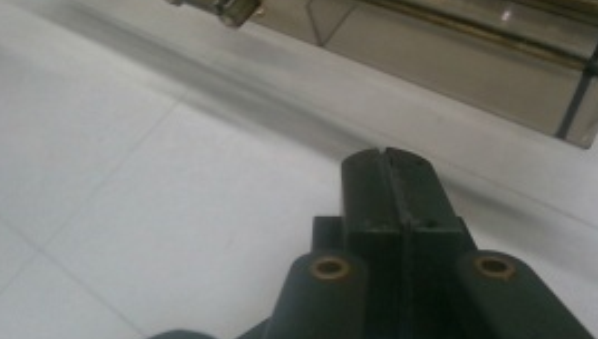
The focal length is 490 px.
the surface at (286, 21) depth from viewpoint - 6 inches.
the surface at (512, 159) camera depth - 6 inches.
the surface at (21, 284) depth - 6 inches.
